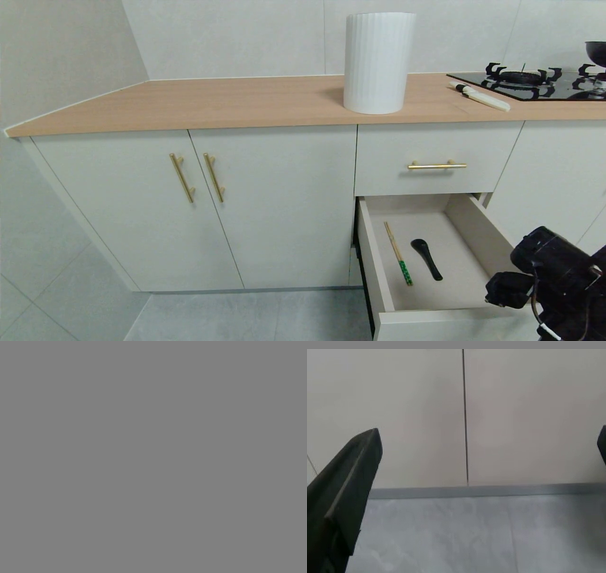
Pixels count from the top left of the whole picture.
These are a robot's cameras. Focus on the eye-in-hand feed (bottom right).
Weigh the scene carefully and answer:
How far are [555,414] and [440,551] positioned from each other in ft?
1.623

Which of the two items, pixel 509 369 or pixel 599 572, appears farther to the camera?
pixel 599 572

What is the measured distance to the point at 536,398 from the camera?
65.6 centimetres

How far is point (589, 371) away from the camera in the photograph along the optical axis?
608mm

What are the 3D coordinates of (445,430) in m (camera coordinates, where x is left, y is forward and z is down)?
(0.028, 0.717, -0.074)

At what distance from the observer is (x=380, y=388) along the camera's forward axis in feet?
2.061

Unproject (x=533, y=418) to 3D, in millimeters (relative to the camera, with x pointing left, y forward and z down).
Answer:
(-182, 696, -103)

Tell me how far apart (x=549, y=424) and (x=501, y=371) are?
19.5cm

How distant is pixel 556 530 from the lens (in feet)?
2.907

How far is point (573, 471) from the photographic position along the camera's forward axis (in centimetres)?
83.1

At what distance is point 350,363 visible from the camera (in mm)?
587

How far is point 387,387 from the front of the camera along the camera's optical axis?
627mm

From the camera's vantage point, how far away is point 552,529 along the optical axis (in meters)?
0.889

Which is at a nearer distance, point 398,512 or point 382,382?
point 382,382

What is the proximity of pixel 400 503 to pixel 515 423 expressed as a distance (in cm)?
47.8

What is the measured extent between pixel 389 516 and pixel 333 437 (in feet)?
1.092

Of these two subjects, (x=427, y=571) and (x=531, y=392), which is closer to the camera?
(x=531, y=392)
